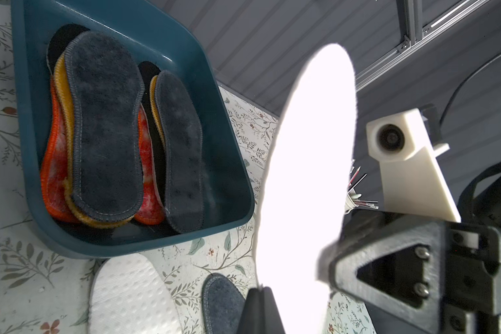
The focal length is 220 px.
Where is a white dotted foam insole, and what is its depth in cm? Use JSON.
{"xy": [135, 332], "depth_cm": 21.5}
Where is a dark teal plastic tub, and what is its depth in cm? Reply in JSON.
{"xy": [93, 3], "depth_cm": 31.1}
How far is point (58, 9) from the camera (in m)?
0.286
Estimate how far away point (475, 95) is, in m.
0.577
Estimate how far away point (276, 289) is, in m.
0.097
